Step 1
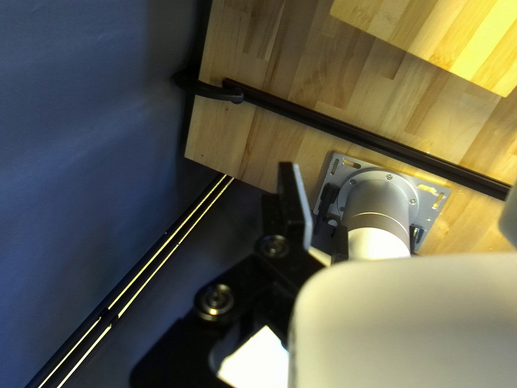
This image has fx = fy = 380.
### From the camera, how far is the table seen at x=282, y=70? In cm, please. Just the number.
58

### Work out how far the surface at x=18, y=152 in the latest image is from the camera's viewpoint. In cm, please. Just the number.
36

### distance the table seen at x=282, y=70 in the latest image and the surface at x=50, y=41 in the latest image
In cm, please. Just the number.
33

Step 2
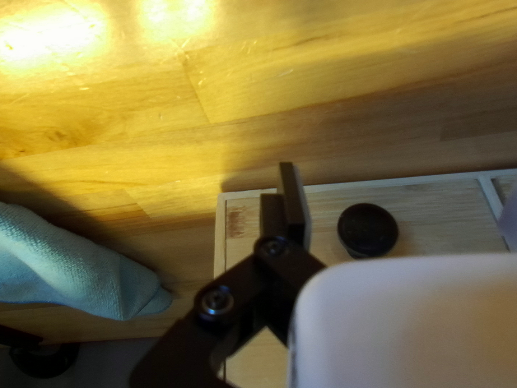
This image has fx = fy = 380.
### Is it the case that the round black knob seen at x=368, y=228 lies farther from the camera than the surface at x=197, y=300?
yes

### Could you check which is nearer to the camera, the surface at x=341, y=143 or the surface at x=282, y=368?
surface at x=282, y=368

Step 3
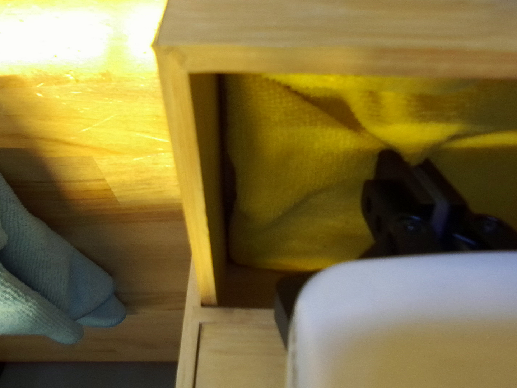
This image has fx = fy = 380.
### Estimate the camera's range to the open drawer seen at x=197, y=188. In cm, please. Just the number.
10

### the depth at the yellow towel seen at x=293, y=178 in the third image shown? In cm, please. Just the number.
15

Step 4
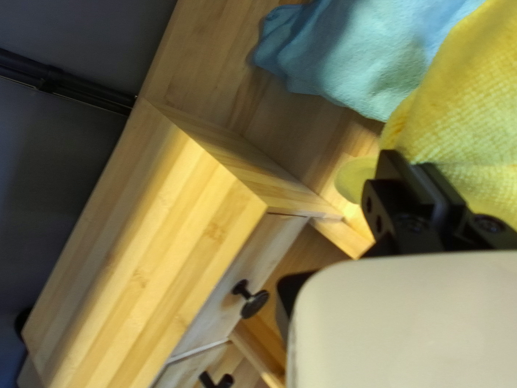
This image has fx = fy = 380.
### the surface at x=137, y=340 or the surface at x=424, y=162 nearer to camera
surface at x=424, y=162

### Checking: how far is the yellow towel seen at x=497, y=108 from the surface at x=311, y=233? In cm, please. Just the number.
31

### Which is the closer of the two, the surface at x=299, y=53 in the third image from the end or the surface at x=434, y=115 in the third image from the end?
surface at x=299, y=53 in the third image from the end

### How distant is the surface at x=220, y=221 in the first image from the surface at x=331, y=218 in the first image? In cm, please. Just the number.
37

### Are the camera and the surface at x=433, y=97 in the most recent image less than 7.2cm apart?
no

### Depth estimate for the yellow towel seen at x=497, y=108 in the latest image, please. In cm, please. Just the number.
12

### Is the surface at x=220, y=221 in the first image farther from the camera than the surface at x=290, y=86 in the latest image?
yes

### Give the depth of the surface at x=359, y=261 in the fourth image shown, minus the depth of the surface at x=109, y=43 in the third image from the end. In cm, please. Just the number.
-7

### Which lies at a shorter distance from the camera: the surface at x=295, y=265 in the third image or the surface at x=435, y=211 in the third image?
surface at x=435, y=211 in the third image

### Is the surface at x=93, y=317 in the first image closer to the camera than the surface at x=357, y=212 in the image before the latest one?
no

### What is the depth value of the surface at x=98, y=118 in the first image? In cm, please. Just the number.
46

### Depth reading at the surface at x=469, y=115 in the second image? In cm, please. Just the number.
20

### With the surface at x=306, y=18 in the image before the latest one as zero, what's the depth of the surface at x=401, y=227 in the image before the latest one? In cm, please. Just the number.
4

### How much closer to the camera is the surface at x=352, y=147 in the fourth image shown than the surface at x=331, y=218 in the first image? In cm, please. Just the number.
24

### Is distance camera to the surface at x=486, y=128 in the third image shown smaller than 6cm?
no

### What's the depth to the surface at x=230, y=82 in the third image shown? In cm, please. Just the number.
13

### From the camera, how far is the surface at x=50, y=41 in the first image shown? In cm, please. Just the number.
34

